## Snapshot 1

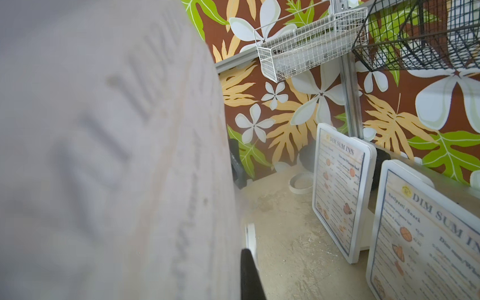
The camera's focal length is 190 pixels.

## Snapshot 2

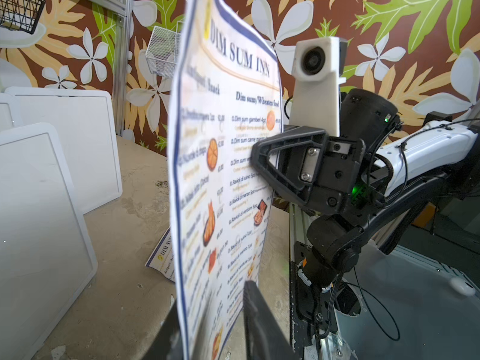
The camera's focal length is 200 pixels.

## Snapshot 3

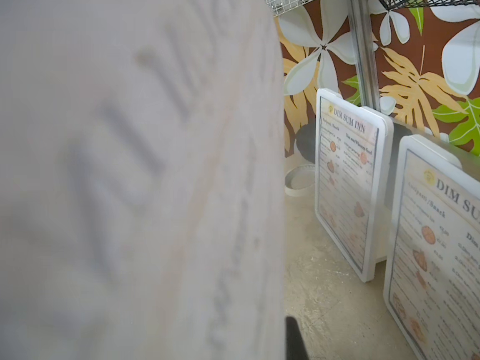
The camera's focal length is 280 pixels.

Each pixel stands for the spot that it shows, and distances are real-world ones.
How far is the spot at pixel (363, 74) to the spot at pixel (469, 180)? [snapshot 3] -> They're about 62.5 centimetres apart.
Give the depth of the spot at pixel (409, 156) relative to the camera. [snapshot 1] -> The depth is 56.2 centimetres.
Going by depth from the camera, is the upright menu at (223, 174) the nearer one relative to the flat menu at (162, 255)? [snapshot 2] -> Yes
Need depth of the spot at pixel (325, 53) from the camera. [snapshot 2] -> About 18.1 centimetres.
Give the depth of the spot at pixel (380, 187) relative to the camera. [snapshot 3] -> It's about 29.9 centimetres away.
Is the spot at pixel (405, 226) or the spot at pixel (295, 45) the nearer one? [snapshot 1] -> Should be the spot at pixel (405, 226).
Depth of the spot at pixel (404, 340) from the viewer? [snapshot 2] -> Its depth is about 42.3 centimetres.
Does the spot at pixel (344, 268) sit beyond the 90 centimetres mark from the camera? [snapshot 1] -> No
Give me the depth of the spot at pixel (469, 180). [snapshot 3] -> I'd say 17.0 centimetres.
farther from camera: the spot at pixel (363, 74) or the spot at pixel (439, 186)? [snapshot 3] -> Probably the spot at pixel (363, 74).
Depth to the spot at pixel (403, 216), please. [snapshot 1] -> Around 22.6 centimetres.
